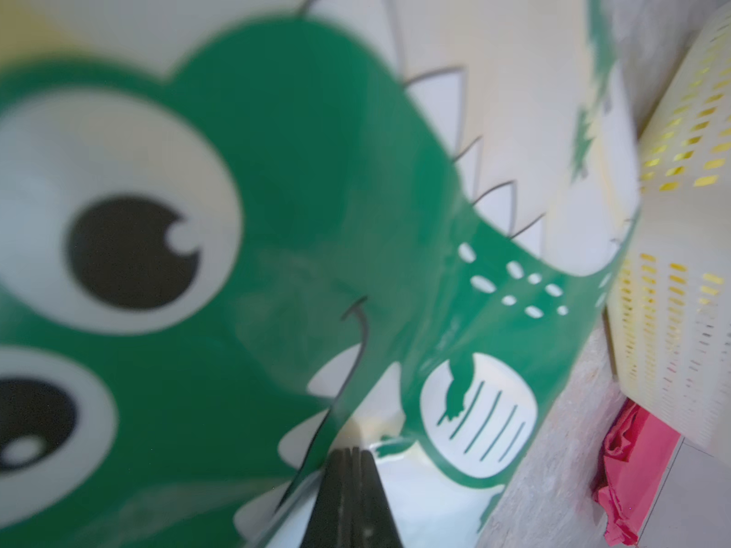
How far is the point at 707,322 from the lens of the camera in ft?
0.636

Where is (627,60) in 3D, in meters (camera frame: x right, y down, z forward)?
(0.145, -0.111, 0.177)

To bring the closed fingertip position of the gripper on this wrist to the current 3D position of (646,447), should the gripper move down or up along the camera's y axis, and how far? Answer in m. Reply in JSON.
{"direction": "down", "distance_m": 0.167}

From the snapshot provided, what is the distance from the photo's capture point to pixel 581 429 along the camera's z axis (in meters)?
0.312

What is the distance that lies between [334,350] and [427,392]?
42 millimetres

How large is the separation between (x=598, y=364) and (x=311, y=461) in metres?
0.308

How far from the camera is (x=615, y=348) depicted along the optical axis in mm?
300

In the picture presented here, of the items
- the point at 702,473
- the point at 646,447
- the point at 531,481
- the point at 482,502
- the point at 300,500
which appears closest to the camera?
the point at 300,500

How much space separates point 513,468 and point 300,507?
114 mm

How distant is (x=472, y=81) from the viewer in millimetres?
73

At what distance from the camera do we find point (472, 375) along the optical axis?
0.380ft

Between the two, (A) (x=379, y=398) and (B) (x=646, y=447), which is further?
(B) (x=646, y=447)

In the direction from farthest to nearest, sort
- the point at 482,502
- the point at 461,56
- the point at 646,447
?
the point at 646,447
the point at 482,502
the point at 461,56

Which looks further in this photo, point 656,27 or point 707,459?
point 707,459

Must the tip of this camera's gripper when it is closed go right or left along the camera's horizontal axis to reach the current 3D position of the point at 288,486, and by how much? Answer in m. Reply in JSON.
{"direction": "left", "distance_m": 0.021}

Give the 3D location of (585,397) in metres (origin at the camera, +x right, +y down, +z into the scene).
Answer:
(0.207, 0.110, 0.291)

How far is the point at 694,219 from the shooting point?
15.6cm

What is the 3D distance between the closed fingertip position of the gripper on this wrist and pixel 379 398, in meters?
0.017

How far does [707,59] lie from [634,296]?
5.51 inches

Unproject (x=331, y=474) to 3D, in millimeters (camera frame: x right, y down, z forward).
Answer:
(-9, 48, 77)

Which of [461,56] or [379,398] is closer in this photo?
[461,56]

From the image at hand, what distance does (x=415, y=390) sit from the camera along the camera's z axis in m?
0.106

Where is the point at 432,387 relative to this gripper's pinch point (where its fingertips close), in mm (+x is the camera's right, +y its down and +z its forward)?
(26, -15, 15)

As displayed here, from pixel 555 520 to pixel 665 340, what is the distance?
0.235m

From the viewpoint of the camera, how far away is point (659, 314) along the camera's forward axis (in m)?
0.222

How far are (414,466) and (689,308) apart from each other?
207 mm

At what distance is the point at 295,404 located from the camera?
0.276 ft
